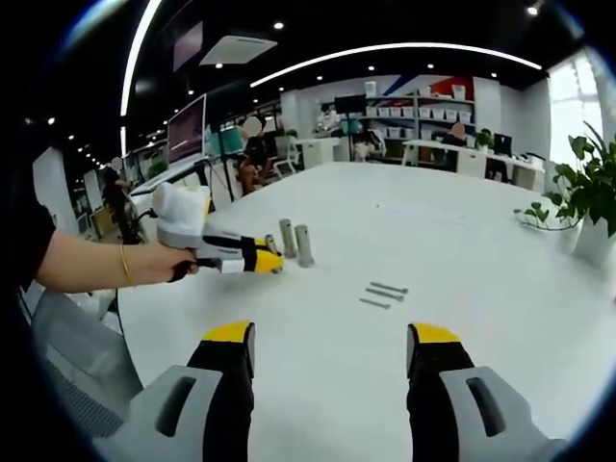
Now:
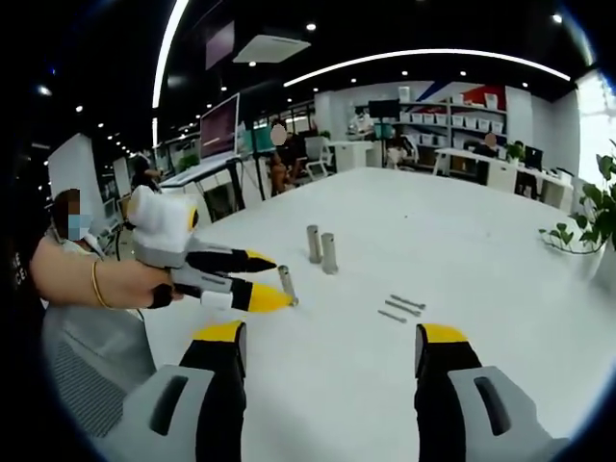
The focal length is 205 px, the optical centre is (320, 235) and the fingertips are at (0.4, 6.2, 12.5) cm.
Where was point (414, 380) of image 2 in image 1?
[406, 380]
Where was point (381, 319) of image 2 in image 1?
[363, 307]
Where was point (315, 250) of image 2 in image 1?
[289, 244]
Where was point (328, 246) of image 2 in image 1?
[302, 239]
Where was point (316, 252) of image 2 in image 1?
[290, 246]
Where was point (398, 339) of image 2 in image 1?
[383, 325]
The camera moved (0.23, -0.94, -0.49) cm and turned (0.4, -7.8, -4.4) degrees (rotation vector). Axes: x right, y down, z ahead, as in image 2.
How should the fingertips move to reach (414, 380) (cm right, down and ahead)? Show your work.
Match in image 1: (406, 380)
Lens distortion: too large to triangulate
Depth ≈ 15.1 cm
Right of the camera ≈ 9.4 cm
Down from the camera ≈ 14.7 cm
Offset = (right, down, depth) - fingertips = (9.4, 14.7, 15.1) - (0.4, 6.2, 12.5) = (9.0, 8.5, 2.6) cm
Would the fingertips close on that exact spot? no
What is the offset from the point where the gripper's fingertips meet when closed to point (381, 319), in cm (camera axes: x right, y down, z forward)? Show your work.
Match in image 1: (363, 307)
Lens distortion: small
Without the rotation = (363, 307) rotated by (-0.4, 7.8, 4.4) degrees = (387, 316)
Parallax in x = 387 - 381 = 6 px, too small to triangulate
Depth ≈ 23.2 cm
Right of the camera ≈ 7.5 cm
Down from the camera ≈ 10.5 cm
Offset = (right, down, depth) - fingertips = (7.5, 10.5, 23.2) - (0.4, 6.2, 12.5) = (7.1, 4.3, 10.7) cm
Would the fingertips close on that exact spot? no
